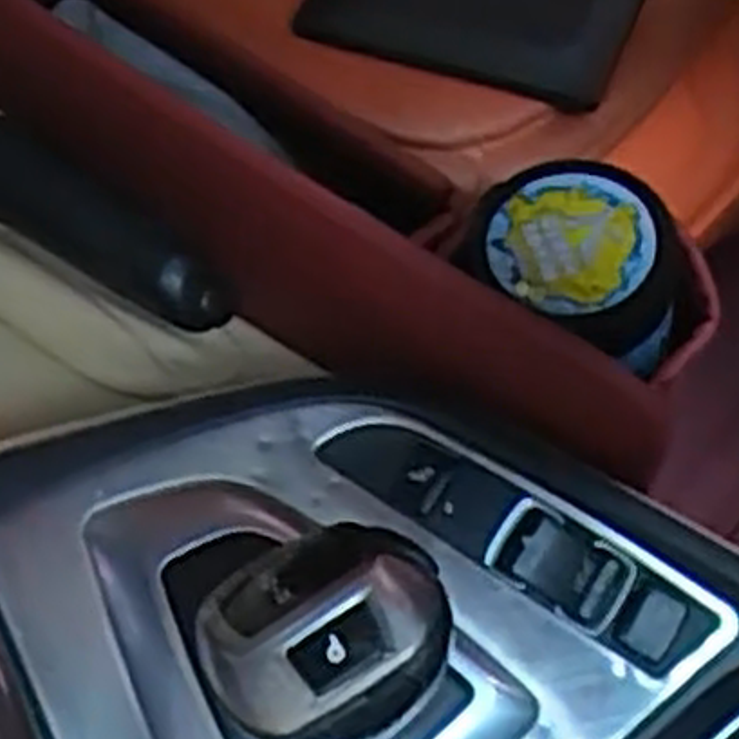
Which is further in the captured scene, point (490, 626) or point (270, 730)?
point (490, 626)

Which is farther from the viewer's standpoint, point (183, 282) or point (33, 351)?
point (33, 351)

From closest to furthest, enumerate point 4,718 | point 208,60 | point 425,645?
1. point 425,645
2. point 4,718
3. point 208,60

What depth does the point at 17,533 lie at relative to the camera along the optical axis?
381 mm

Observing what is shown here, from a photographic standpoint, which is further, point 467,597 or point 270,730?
point 467,597

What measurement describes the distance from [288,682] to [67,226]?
0.242m

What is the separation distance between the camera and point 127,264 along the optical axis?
438mm

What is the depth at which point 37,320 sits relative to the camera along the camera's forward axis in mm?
485

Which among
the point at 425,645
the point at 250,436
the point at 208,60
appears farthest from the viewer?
the point at 208,60

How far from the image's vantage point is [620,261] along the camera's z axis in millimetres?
383

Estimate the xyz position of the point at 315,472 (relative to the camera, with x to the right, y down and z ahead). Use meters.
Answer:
(-0.017, 0.031, 0.396)

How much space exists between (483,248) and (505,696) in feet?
0.432

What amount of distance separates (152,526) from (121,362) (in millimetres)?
96

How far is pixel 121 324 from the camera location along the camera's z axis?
1.569ft

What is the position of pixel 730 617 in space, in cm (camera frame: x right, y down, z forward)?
(10.1, 6.9, 37.5)

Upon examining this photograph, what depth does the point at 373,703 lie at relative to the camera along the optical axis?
0.816 ft

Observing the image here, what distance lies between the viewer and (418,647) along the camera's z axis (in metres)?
0.249

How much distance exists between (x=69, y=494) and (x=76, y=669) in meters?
0.051

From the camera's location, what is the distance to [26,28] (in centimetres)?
44.2

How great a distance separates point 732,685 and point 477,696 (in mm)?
73

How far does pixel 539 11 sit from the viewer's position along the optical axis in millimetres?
557

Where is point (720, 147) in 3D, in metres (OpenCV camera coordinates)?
(0.157, -0.100, 0.579)

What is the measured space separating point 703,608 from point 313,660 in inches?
6.41
